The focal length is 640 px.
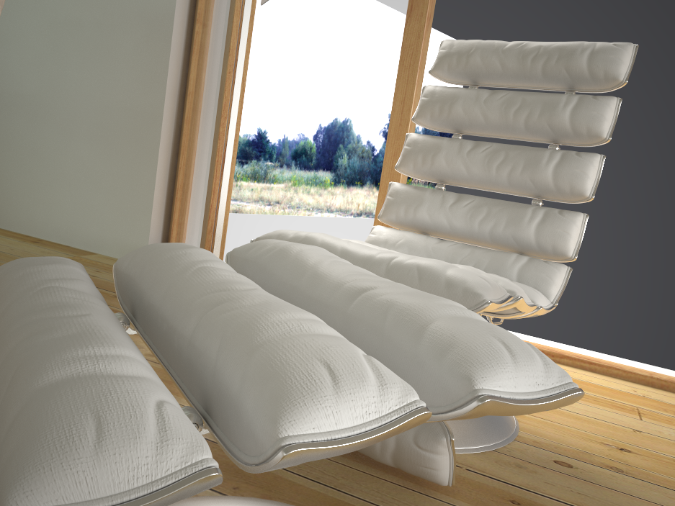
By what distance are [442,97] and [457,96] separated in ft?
0.16

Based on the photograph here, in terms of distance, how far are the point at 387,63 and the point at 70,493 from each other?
25.0m

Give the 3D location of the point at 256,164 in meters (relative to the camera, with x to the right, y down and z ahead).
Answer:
(-2.55, -2.80, 20.08)

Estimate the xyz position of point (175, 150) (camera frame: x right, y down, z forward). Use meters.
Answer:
(-0.69, -0.44, 2.71)

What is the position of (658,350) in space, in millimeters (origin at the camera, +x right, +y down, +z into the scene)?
(1012, 307, 2037)

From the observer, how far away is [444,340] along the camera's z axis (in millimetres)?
555

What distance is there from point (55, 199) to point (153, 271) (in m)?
2.39

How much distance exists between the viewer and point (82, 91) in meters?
2.77

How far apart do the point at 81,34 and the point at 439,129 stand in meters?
1.76

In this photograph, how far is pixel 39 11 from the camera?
2.84m

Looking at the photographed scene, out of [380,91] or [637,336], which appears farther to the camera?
[380,91]

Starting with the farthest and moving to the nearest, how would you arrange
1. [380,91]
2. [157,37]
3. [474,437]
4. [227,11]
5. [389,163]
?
[380,91], [157,37], [389,163], [227,11], [474,437]

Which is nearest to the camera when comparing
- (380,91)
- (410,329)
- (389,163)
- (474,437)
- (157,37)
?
(410,329)

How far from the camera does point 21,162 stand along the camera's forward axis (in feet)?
9.68

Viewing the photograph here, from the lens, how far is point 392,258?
1.25m

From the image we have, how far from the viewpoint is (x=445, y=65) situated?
1.88m

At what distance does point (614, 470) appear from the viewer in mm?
1366

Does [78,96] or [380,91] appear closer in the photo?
[78,96]

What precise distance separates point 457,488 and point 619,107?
1031 millimetres

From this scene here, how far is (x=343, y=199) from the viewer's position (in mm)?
23791

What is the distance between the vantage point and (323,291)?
0.73 meters

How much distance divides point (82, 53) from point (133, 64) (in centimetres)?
30
